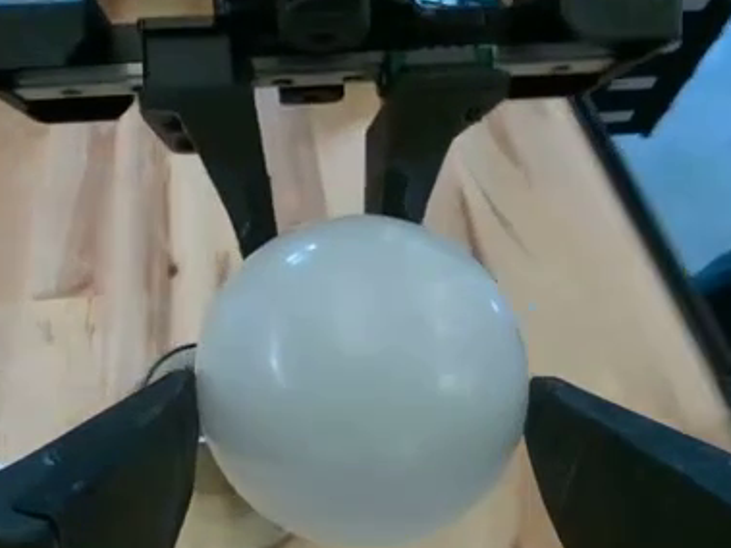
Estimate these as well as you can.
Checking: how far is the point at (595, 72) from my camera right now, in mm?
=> Looks like 182mm.
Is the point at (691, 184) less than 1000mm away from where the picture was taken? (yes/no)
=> No.
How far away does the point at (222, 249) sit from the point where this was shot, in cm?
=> I'd estimate 34.3cm.
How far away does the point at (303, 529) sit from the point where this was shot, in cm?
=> About 10.3cm.
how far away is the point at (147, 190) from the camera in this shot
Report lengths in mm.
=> Somewhere near 361mm.
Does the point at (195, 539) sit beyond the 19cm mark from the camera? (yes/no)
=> Yes.
